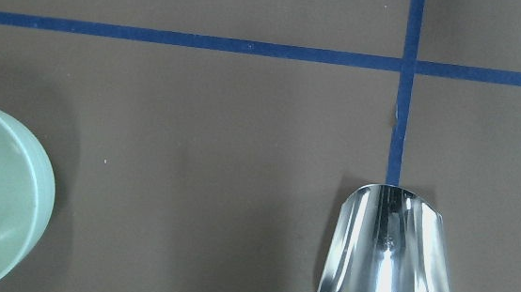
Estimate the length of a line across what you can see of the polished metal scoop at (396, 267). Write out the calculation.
True size ≈ 8.6 cm
Endpoints: (324, 267), (446, 267)
Size in the image = 446 − 324 = 122 px
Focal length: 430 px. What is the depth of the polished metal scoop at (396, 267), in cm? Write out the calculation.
Distance from the camera = focal length × true size ÷ size in the image = 430 × 8.6 ÷ 122 = 30.3 cm
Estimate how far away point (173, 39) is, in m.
0.331
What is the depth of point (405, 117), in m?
0.321
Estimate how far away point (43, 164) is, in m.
0.323
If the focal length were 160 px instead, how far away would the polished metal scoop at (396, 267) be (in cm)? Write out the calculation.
Distance from the camera = focal length × true size ÷ size in the image = 160 × 8.6 ÷ 122 = 11.3 cm
